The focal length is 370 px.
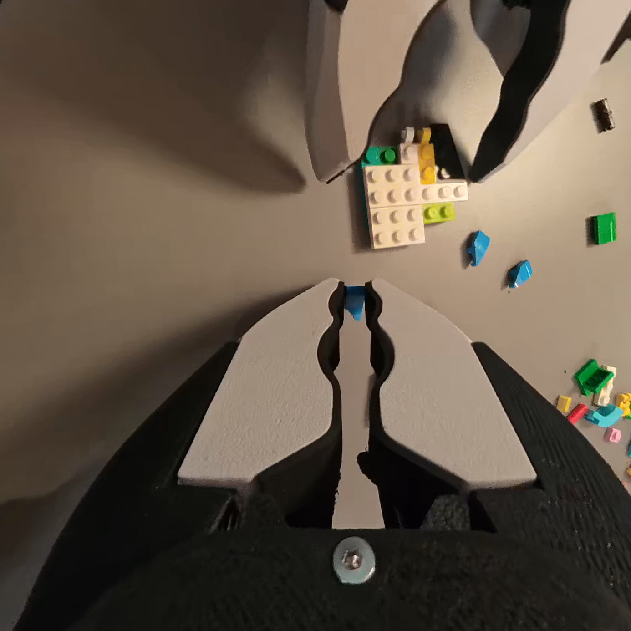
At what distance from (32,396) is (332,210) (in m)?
0.120

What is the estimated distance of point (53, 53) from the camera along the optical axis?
0.117 meters

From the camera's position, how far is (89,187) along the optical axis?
125mm

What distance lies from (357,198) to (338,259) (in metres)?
0.026

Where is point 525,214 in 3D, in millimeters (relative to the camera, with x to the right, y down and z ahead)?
(107, -52, 171)

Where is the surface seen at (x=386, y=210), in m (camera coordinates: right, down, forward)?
(0.030, -0.043, 0.145)

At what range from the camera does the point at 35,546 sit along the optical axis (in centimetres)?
13.9

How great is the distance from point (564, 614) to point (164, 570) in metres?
0.051

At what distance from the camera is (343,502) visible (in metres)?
0.169

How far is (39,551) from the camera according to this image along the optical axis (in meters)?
0.139

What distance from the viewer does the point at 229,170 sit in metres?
0.135

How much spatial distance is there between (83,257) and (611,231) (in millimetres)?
245

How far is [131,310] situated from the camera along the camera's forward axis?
134mm

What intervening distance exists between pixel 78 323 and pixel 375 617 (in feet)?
0.410

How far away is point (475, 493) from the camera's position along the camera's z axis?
6.0 cm

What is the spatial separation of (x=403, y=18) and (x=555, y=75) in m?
0.061

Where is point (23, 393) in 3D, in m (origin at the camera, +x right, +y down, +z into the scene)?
(-0.091, 0.024, 0.131)

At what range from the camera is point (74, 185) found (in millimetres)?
124
